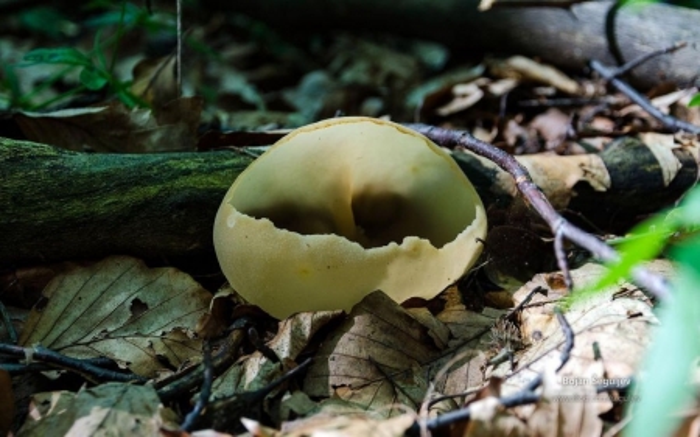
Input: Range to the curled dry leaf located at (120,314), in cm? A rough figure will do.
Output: roughly 34 cm
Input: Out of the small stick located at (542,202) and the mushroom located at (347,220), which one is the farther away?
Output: the mushroom
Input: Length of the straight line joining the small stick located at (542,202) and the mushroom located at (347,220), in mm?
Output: roughly 86 mm
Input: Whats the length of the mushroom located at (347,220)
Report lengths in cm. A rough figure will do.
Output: roughly 9 cm
